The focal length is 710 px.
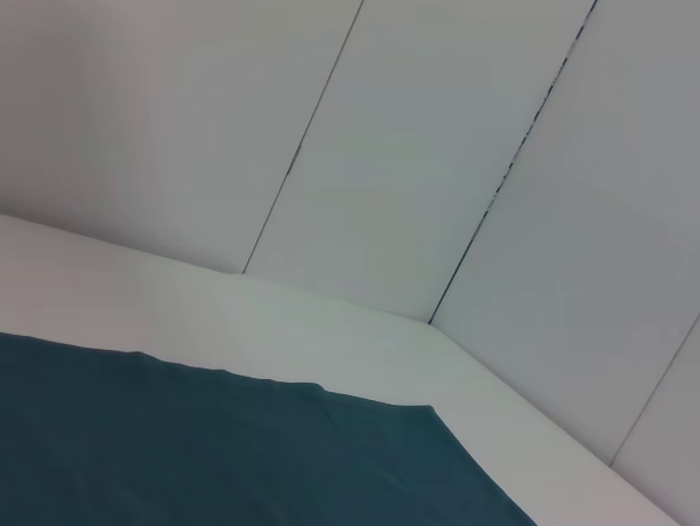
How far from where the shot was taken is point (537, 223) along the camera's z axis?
111.6 centimetres

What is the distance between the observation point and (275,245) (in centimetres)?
100.5

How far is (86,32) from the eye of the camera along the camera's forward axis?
77.9 cm

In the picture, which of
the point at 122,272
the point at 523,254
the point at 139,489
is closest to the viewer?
the point at 139,489

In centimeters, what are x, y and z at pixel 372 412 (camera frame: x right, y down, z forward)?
(2.3, 15.6, 73.9)

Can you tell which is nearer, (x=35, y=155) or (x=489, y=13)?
(x=35, y=155)

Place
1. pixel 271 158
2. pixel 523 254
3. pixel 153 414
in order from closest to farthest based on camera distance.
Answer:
pixel 153 414 < pixel 271 158 < pixel 523 254

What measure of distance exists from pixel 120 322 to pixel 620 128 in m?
0.753

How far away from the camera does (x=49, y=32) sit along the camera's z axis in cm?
76.2

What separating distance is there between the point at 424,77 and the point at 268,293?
37.9 centimetres

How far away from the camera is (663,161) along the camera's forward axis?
98.1cm

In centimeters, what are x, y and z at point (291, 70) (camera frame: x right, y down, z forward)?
(-7.5, -24.7, 91.3)

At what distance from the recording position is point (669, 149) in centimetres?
97.8

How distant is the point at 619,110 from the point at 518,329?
353 mm

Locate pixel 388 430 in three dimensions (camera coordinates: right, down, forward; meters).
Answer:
(0.038, 0.168, 0.711)

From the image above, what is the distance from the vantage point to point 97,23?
0.781 m

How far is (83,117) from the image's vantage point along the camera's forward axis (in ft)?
2.660

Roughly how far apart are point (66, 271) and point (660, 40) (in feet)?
2.776

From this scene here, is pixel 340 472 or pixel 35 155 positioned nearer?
pixel 340 472

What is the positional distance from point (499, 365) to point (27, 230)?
2.309 feet

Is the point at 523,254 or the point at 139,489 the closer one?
the point at 139,489

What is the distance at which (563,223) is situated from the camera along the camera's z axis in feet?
3.544

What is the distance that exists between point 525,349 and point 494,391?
3.80 inches
